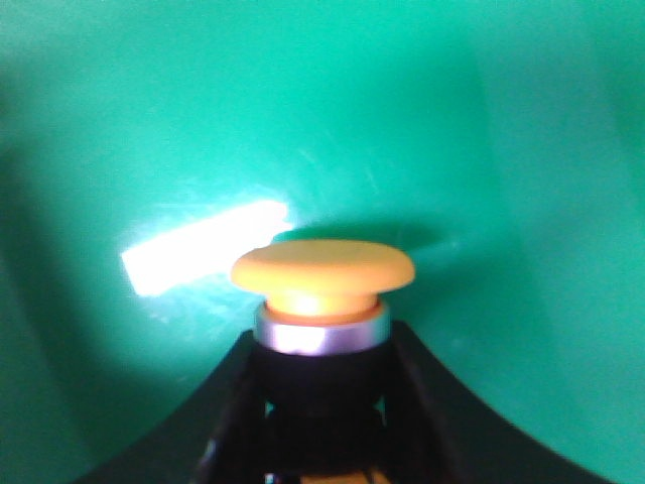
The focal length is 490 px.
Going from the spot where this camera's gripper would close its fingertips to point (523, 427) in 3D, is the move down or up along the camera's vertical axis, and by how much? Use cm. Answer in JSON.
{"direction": "down", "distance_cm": 2.1}

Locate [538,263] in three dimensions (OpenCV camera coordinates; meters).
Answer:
(0.058, 0.009, 0.132)

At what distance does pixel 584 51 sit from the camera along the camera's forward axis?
0.418 feet

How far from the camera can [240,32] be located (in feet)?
0.43

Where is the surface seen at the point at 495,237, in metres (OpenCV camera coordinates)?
(0.047, 0.002, 0.132)

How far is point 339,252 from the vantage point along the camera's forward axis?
10.7 centimetres

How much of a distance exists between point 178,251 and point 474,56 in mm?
93

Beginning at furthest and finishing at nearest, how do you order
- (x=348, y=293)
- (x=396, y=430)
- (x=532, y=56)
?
(x=532, y=56)
(x=348, y=293)
(x=396, y=430)

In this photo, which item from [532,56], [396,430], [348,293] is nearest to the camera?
[396,430]

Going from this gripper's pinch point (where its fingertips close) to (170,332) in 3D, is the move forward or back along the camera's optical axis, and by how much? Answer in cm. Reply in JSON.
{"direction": "forward", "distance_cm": 1.9}

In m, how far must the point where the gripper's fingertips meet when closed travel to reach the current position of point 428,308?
0.03

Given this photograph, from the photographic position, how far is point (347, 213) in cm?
13.2

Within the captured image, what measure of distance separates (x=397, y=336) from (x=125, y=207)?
8.0 cm

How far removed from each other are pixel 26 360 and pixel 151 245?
45mm

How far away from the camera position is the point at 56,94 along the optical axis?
132mm

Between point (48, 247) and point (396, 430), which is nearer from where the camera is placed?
point (396, 430)

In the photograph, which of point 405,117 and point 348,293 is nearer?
point 348,293

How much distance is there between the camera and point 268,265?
0.10m

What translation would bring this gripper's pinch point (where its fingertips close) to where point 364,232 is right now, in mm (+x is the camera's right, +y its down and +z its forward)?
(9, -31, 16)

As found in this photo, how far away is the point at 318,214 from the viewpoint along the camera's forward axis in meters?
0.13

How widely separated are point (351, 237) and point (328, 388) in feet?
0.16

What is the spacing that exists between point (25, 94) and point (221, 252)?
0.07 meters

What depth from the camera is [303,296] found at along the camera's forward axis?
96 millimetres

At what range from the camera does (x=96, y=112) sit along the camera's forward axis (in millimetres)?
132

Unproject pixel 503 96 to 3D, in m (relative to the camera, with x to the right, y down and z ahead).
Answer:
(0.048, -0.035, 0.129)

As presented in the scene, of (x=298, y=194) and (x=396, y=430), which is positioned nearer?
(x=396, y=430)
